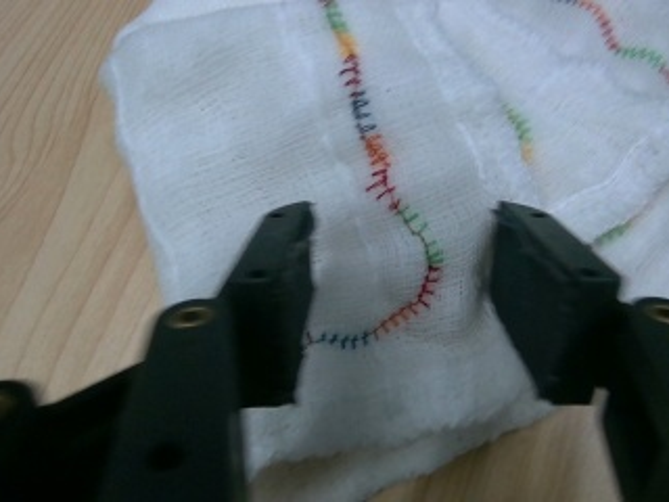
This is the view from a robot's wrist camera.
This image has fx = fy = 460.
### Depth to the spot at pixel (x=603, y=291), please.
6.6 centimetres

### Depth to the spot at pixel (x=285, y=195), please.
10.9 centimetres

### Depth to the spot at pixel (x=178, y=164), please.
11.9 centimetres

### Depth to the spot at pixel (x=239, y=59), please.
12.5 centimetres

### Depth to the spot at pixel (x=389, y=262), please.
9.9 centimetres

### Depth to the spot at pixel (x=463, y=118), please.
11.0 centimetres

